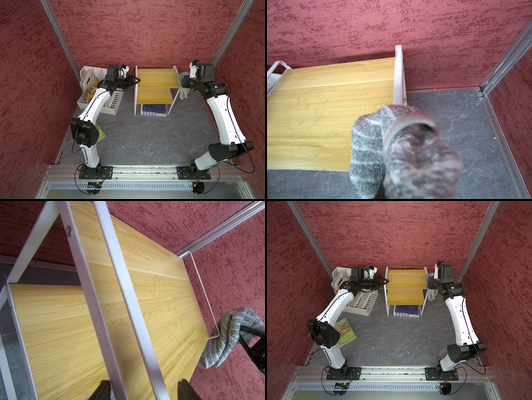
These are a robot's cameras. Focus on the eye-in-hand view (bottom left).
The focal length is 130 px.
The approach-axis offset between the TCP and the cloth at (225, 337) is 7 inches.
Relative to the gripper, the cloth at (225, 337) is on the right.
